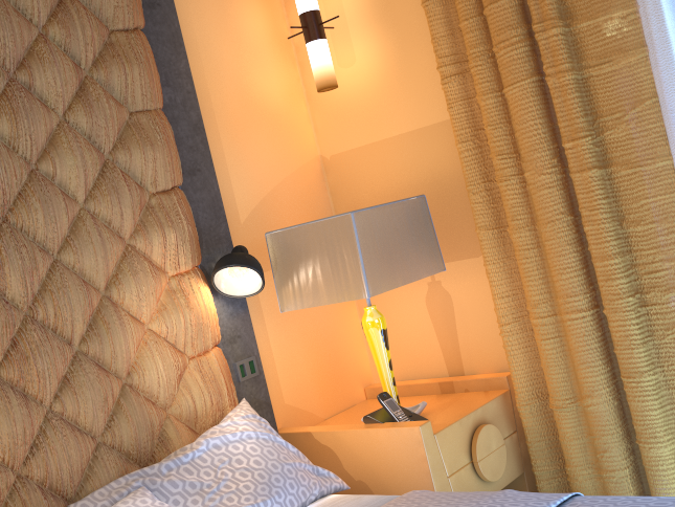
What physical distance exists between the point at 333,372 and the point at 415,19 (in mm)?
1468

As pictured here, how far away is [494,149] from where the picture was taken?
3288 mm

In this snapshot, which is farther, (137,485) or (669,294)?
(669,294)

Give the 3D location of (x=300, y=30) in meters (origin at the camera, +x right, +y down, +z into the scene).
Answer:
(-0.16, -0.96, 3.99)

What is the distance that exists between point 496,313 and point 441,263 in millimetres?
273

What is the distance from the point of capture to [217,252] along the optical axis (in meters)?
3.41

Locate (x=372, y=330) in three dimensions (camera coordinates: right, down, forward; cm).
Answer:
(12, 28, 342)

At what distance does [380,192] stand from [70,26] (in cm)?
147

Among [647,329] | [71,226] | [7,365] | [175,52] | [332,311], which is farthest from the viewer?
[332,311]

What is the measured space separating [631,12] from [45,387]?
2.16 metres

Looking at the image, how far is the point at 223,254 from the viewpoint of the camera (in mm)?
3433

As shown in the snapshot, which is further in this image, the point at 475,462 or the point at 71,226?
the point at 475,462

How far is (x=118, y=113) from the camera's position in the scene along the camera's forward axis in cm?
311

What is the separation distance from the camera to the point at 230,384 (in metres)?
3.30

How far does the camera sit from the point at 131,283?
3.03 m

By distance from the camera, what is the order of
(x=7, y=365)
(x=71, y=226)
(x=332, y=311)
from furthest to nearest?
(x=332, y=311)
(x=71, y=226)
(x=7, y=365)

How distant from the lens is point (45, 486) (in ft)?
8.88

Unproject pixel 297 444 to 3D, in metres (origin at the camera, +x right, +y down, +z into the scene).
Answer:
(-0.15, 0.71, 3.46)

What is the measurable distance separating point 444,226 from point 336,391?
82cm

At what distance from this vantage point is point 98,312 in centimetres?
294

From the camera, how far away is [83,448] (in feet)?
9.17

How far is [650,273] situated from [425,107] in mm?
1093

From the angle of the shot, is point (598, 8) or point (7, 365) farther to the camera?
point (598, 8)
